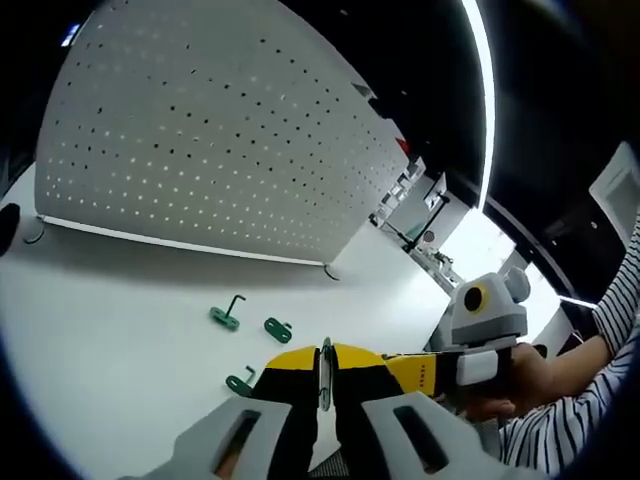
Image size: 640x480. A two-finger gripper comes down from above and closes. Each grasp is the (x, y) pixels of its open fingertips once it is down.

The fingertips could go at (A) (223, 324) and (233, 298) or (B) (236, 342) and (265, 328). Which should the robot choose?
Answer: A

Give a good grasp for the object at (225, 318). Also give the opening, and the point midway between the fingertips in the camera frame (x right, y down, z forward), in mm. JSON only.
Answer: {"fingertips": [[214, 305], [249, 320]], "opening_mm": 53, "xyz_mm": [-123, 91, 261]}

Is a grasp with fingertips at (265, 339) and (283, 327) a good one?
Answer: Yes

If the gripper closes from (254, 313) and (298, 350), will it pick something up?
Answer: Yes

